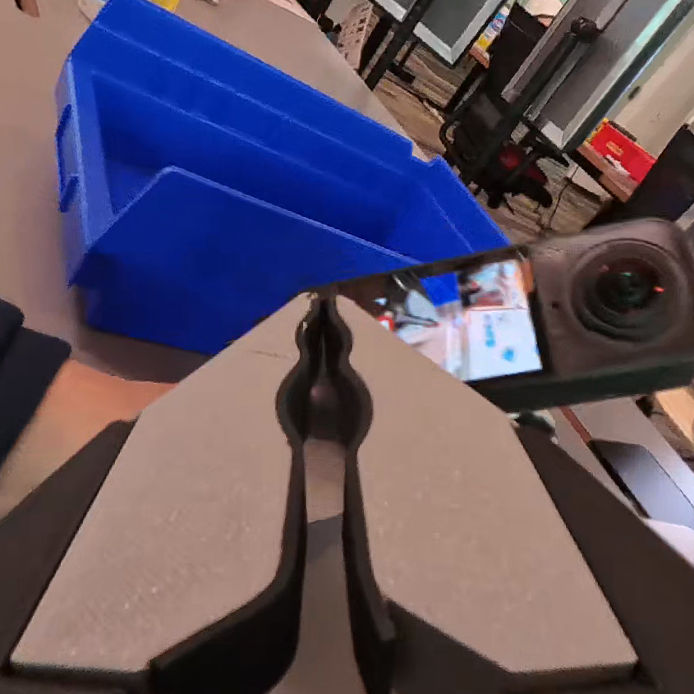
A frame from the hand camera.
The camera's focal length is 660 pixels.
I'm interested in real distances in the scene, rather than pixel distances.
Question: How far is the spot at pixel (234, 594) from the spot at pixel (413, 606)?
Answer: 0.8 inches

Question: Give an estimate of the distance between the spot at pixel (540, 268) and the spot at pixel (273, 342).
Options: 2.1 inches | 10.1 inches | 3.5 inches | 6.0 inches
Answer: 3.5 inches

Question: Compare the depth of the spot at pixel (234, 594) and the spot at pixel (630, 35); which is closer to the camera?
Options: the spot at pixel (234, 594) | the spot at pixel (630, 35)
Answer: the spot at pixel (234, 594)

Question: Tell which is farther away: the spot at pixel (42, 622) or the spot at pixel (273, 342).
Options: the spot at pixel (273, 342) | the spot at pixel (42, 622)
Answer: the spot at pixel (273, 342)

Question: What's the additional depth of the spot at pixel (76, 142) compared with the spot at pixel (540, 268)?
Options: 9.9 inches | 4.5 inches | 6.7 inches
Answer: 6.7 inches

Question: Along the viewing direction, how far away is the spot at pixel (413, 606)?
Options: 2.7 inches | 1.3 inches | 5.9 inches
Answer: 2.7 inches

